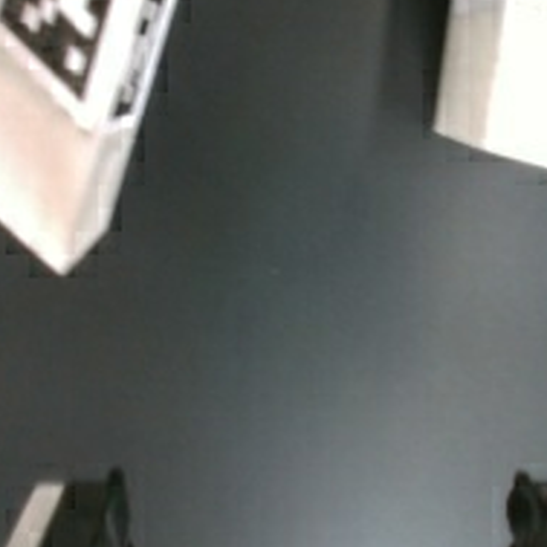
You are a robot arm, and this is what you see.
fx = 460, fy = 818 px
* **Euclidean the surface at (x=366, y=345)–the surface at (x=342, y=62) (m):** 0.048
* **the surface at (x=516, y=438) depth (from camera) (m):** 0.144
* **camera range to the surface at (x=366, y=345) (m):** 0.138
* **range the surface at (x=528, y=505) to the surface at (x=91, y=455) (m):** 0.118
* **nearer of the surface at (x=528, y=505) and the surface at (x=342, y=62):** surface at (x=528, y=505)
* **dist the surface at (x=65, y=403) to the surface at (x=88, y=426) (m):** 0.008
* **viewer distance to the surface at (x=88, y=426) (m):** 0.140
